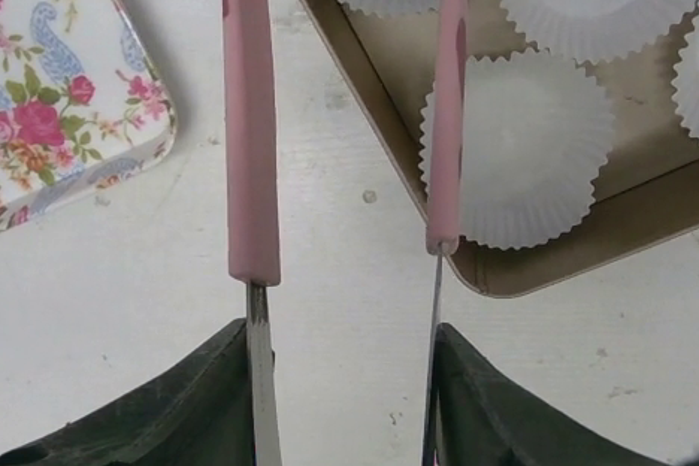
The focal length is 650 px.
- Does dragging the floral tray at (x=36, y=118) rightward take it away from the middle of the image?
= no
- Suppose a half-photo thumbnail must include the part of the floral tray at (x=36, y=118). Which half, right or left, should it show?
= left
